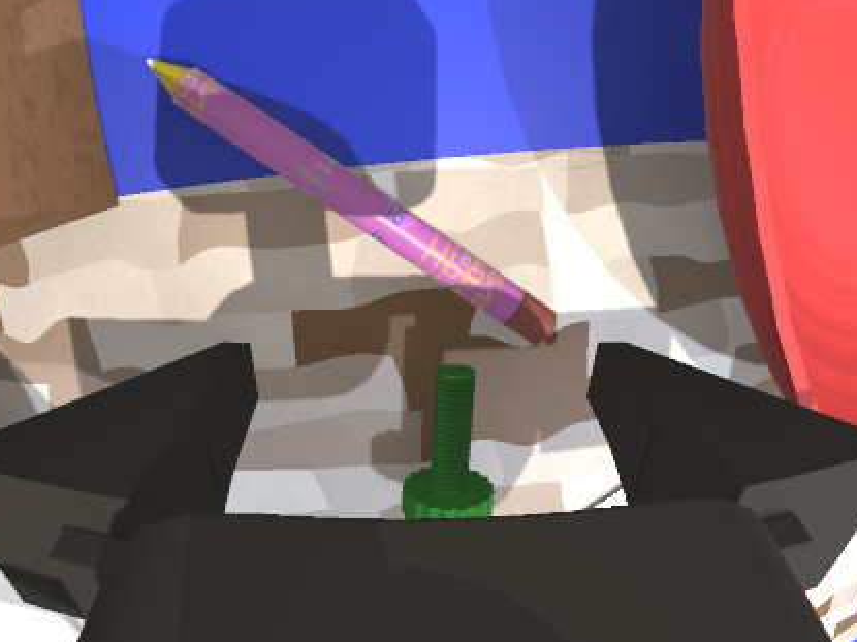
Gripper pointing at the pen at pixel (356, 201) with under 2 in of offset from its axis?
Yes.
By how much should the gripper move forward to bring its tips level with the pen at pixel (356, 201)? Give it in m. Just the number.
0.012
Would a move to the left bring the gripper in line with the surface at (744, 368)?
No.
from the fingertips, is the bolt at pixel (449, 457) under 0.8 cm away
No.
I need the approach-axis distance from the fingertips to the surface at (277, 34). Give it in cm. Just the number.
2.8
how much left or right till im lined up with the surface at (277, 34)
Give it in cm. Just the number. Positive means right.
-2.9
